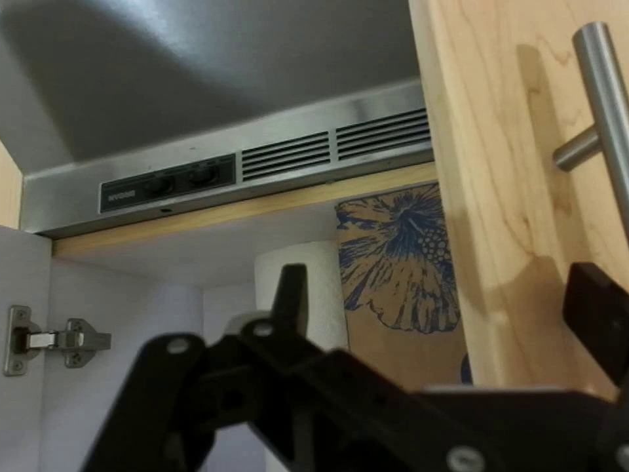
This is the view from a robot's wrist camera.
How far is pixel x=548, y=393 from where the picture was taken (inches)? 3.7 in.
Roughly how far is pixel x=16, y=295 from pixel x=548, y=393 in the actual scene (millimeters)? 484 mm.
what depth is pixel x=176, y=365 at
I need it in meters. 0.102 m.
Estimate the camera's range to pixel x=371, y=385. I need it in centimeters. 8.9 cm.
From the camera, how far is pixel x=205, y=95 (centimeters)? 42.5 cm.
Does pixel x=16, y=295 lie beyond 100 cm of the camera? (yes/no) No.
